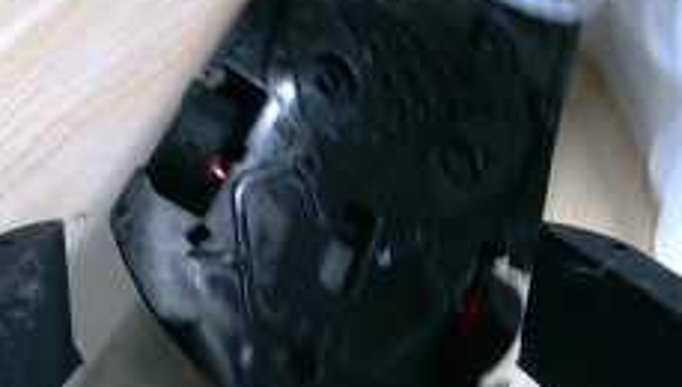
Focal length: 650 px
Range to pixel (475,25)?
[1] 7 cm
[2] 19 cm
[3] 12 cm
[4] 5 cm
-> [3]
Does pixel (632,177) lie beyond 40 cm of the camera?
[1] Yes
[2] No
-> [2]
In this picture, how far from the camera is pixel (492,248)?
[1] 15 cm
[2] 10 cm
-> [2]
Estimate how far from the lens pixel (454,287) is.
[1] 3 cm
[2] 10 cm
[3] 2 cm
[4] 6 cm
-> [2]
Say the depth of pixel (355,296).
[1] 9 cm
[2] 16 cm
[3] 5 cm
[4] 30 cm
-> [1]
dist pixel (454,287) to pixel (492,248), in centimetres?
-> 1 cm.
